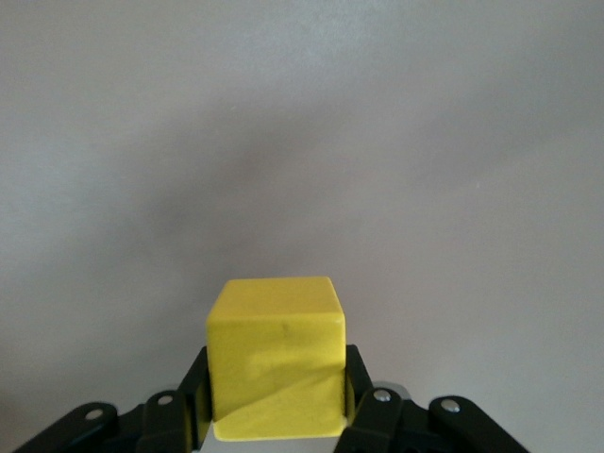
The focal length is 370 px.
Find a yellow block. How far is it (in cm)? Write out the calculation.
Location: (276, 329)
Edges: (209, 361), (344, 355)
Size in the image = sqrt((344 - 209)^2 + (361 - 355)^2) = 135 px
Physical size ≈ 5.2 cm
Depth = focal length * physical size / size in the image = 370 * 5.2 / 135 = 14.3 cm
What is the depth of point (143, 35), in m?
0.273
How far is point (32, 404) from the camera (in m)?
0.401
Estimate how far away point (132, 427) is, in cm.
10.6
